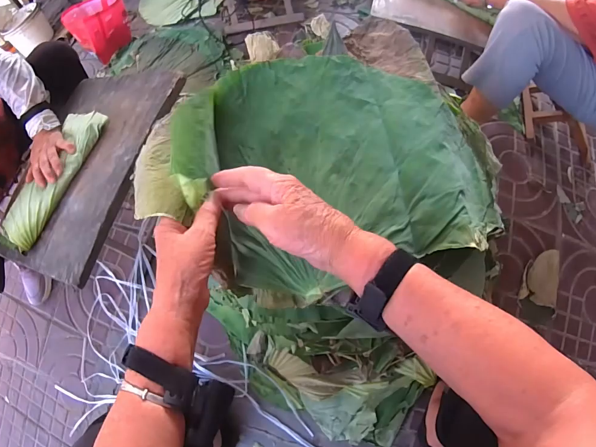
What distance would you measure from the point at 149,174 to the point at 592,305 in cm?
109.4

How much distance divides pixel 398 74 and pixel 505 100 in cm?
41.9

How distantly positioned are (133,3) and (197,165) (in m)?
1.540

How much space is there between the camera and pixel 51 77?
2.147 feet

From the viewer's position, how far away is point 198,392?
0.306m

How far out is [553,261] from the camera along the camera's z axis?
79.5cm

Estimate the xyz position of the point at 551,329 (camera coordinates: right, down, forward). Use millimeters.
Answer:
(654, 238, 754)

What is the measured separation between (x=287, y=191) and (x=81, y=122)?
538 mm

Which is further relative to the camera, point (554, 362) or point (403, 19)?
point (403, 19)

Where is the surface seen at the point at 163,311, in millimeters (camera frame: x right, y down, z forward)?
(-116, 73, 297)

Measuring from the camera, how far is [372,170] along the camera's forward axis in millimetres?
415

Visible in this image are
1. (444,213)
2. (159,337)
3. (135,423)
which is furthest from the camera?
(444,213)

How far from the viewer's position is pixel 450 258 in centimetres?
43.9

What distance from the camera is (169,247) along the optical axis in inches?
12.85

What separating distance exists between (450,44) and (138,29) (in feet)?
3.928

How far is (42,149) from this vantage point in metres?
0.602

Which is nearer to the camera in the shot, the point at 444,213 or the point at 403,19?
the point at 444,213

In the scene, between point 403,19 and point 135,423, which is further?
point 403,19

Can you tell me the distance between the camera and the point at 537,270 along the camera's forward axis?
786mm

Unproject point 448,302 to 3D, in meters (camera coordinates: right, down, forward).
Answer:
(0.114, 0.055, 0.258)

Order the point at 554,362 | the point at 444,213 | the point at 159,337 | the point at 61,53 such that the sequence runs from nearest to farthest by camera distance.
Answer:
the point at 554,362 → the point at 159,337 → the point at 444,213 → the point at 61,53

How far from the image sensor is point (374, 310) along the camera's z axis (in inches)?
11.82

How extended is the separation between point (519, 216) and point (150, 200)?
91.4 centimetres
